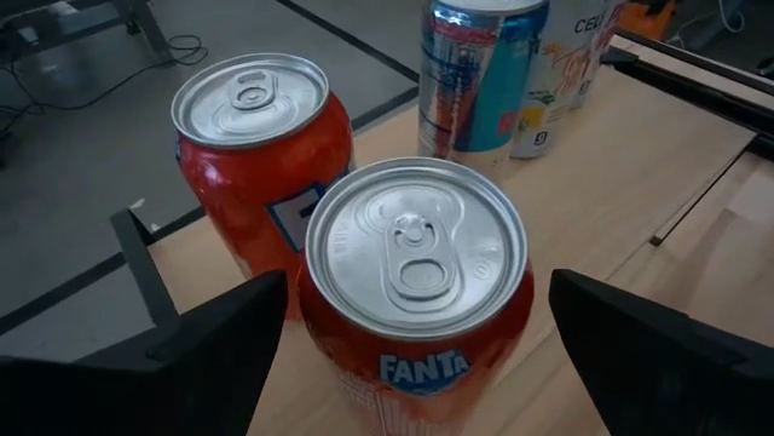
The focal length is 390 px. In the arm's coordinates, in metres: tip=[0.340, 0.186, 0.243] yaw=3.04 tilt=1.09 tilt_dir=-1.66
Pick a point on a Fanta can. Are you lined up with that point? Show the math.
Fanta can: pixel (415, 279)
Spot straight below the gripper: (425, 290)
Gap right in the picture ≈ -0.004 m
Gap up in the picture ≈ -0.009 m (as if seen from straight overhead; perspective puts the point's pixel above the landing spot)
Picture right, in the arm's axes = (cos(yaw), sin(yaw)) = (cos(3.04), sin(3.04)) = (-0.995, 0.101)
Picture up, in the arm's axes = (-sin(yaw), cos(yaw)) = (-0.101, -0.995)
Move = gap right · picture right + gap up · picture up = -0.004 · (-0.995, 0.101) + (-0.009) · (-0.101, -0.995) = (0.005, 0.009) m
New position = tip + move = (0.340, 0.186) + (0.005, 0.009) = (0.345, 0.195) m
Length of the move = √(0.005² + 0.009²) = 0.010 m
Lined up (within 0.02 m)? 0.010 < 0.02, so yes
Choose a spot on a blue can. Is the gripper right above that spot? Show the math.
Blue can: pixel (485, 73)
Spot straight below the gripper: (425, 290)
Gap right in the picture ≈ 0.029 m
Gap up in the picture ≈ 0.095 m
Picture right, in the arm's axes = (cos(yaw), sin(yaw)) = (cos(3.04), sin(3.04)) = (-0.995, 0.101)
Picture up, in the arm's axes = (-sin(yaw), cos(yaw)) = (-0.101, -0.995)
Move = gap right · picture right + gap up · picture up = 0.029 · (-0.995, 0.101) + 0.095 · (-0.101, -0.995) = (-0.038, -0.092) m
New position = tip + move = (0.340, 0.186) + (-0.038, -0.092) = (0.302, 0.094) m
Length of the move = √((-0.038)² + (-0.092)²) = 0.100 m
Lined up (within 0.02 m)? 0.100 ≥ 0.02, so no
